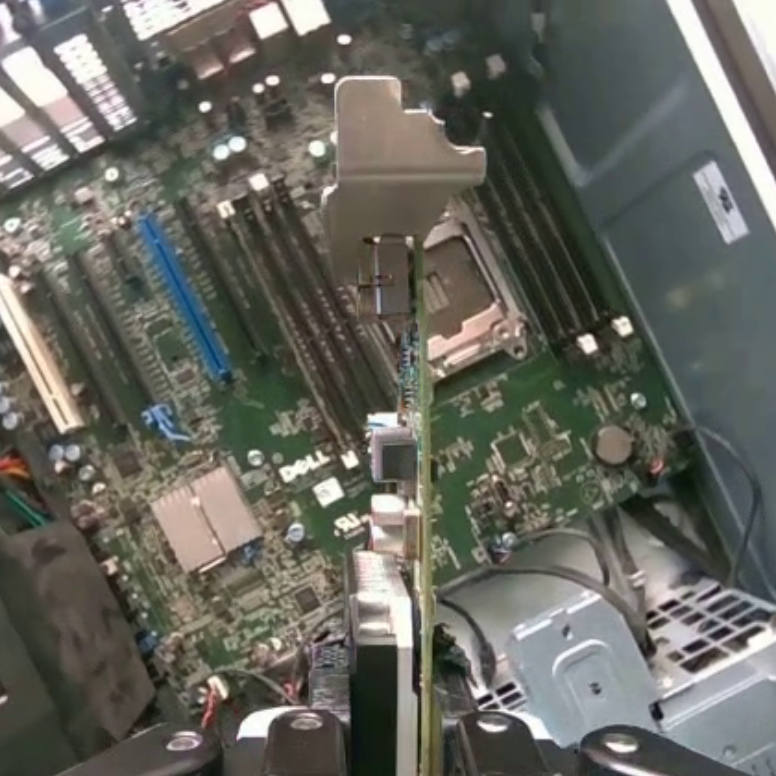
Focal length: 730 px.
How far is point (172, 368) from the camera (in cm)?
37.9
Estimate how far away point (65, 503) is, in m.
0.372
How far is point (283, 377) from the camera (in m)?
0.380
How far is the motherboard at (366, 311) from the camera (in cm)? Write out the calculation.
True span ≈ 30.8 cm
Edges: (35, 464), (579, 214)
Apparent span = √((579 - 35)² + (464 - 214)²) = 599 px
Distance from the camera = focal length · true span / apparent span = 730 · 30.8 / 599 = 37.5 cm
